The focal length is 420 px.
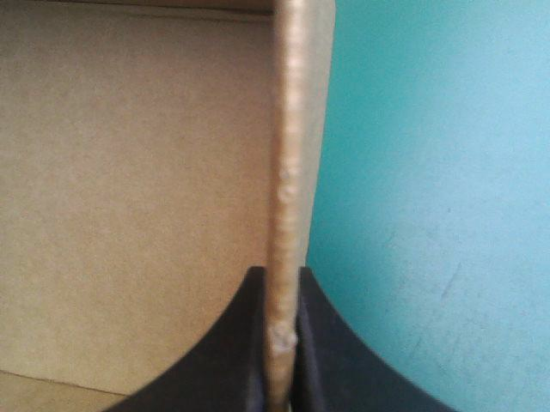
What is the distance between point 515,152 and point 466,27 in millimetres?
116

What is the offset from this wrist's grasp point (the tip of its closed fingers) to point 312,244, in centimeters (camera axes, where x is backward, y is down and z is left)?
(-19.7, 1.2, -2.7)

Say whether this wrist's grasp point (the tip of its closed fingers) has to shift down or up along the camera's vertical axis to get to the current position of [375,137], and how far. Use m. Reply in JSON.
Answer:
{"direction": "up", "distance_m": 0.071}

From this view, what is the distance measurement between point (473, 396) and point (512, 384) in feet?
0.077

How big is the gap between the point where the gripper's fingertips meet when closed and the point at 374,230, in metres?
0.201

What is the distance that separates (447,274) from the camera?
0.286 meters

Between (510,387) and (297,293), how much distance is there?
8.86 inches

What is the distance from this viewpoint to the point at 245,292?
3.96 inches

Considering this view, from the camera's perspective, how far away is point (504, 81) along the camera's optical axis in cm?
32.4

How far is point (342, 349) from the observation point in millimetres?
78

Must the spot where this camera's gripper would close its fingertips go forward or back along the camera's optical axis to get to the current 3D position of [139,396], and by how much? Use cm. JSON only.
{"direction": "back", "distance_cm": 6.0}

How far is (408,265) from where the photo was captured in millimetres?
295

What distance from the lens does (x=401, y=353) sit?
0.276 meters

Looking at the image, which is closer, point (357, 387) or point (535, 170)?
point (357, 387)

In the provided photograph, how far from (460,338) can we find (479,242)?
64 millimetres

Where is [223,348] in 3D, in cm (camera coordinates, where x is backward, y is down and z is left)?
(-7.8, 3.0, 0.9)

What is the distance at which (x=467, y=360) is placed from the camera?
265 mm

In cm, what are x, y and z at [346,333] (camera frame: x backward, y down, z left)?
(-8.5, 2.9, -1.4)

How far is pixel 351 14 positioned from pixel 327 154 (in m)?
0.140

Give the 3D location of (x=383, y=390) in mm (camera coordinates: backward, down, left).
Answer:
(-65, 31, -17)

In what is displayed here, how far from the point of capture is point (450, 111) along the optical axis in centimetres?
32.7

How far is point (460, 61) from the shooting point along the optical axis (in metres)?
0.340

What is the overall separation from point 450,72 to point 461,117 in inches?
1.62

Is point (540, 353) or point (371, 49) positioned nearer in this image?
point (540, 353)

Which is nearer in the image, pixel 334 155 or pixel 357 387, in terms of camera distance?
pixel 357 387

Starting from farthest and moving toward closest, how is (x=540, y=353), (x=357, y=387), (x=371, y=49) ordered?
(x=371, y=49) > (x=540, y=353) > (x=357, y=387)

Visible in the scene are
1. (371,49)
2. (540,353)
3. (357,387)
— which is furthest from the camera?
(371,49)
